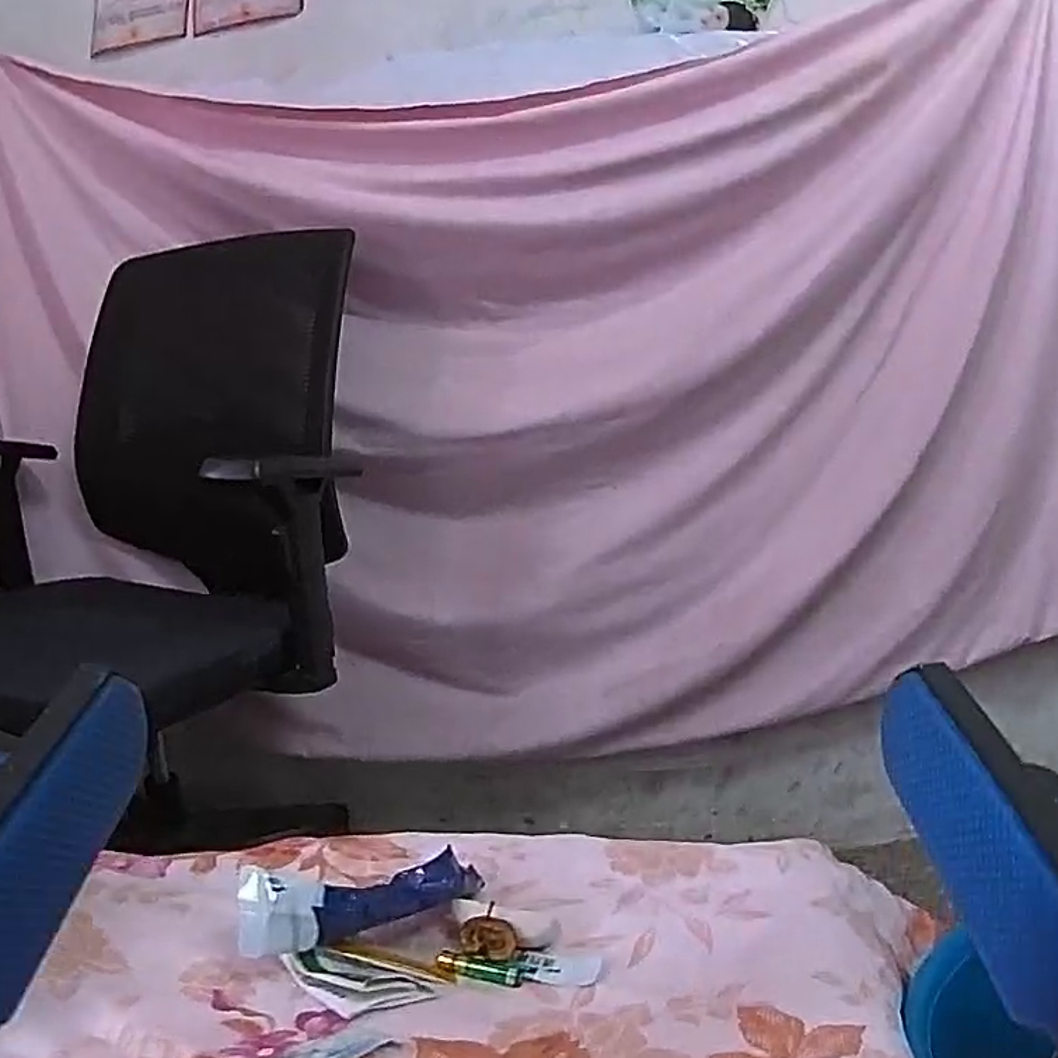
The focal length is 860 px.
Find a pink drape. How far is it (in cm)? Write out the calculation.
Location: (747, 379)
Endpoints: (538, 95), (619, 747)
Size in pixels = √((619 - 538)² + (747 - 95)²) = 657 px
True size ≈ 89.8 cm
Depth = focal length · true size / size in pixels = 860 · 89.8 / 657 = 117.5 cm
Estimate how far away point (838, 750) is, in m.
1.160
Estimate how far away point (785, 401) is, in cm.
111.0
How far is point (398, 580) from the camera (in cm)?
114.9
